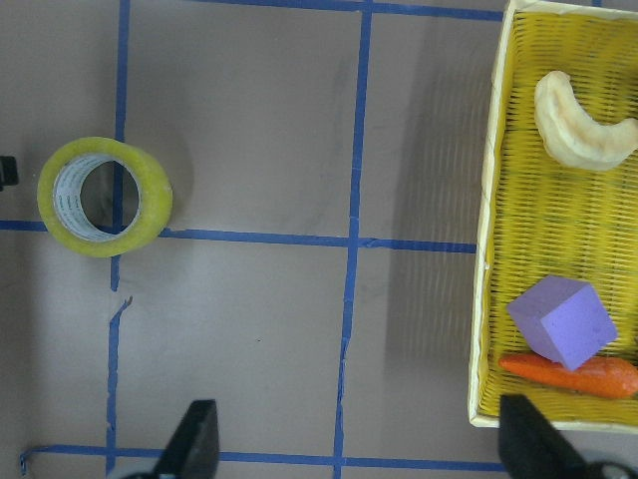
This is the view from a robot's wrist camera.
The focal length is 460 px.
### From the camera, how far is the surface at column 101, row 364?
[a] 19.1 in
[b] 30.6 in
a

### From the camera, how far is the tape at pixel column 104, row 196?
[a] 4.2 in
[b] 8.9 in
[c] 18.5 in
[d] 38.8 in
c

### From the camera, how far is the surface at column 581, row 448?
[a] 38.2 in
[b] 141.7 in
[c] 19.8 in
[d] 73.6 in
c

